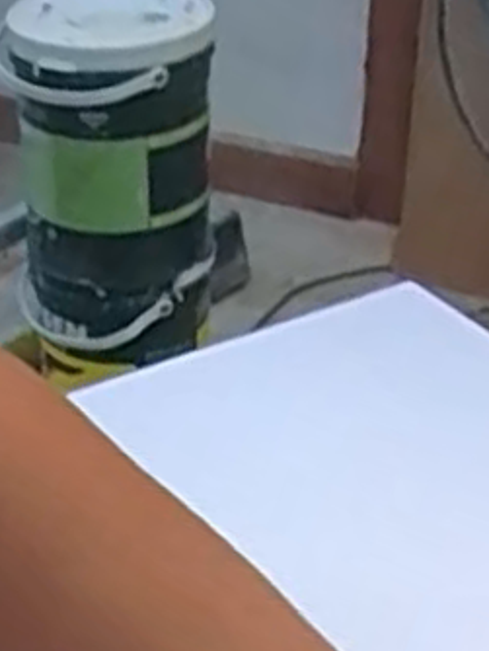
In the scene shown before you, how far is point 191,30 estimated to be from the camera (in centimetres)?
100.5

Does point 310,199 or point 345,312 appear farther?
point 310,199

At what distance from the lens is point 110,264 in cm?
106.7

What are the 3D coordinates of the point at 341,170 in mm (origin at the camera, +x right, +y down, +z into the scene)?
(123, -199, 1593)

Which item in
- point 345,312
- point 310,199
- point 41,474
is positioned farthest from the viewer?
point 310,199

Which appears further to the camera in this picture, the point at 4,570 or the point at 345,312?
the point at 345,312

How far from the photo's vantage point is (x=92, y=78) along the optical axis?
3.122ft

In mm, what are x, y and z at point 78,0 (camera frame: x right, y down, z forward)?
(-141, -276, 1031)

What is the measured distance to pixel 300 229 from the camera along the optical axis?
1.612 metres

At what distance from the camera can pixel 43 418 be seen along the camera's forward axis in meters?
0.355

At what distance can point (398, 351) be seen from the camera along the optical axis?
0.738 m

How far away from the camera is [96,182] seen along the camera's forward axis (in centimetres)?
102.0

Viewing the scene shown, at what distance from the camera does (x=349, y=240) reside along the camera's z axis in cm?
161.8

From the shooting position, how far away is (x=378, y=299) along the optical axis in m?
0.761

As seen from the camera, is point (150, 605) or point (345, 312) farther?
point (345, 312)

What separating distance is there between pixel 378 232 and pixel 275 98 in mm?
223

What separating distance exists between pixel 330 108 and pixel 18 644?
4.027ft

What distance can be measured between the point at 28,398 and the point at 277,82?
1219 mm

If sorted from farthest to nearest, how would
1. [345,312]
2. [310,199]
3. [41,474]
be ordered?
[310,199]
[345,312]
[41,474]

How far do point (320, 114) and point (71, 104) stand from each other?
0.612 meters

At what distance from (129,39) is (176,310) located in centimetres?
25.3

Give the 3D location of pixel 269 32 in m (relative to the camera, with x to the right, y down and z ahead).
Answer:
(0.030, -0.359, 1.510)

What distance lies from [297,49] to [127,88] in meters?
0.604
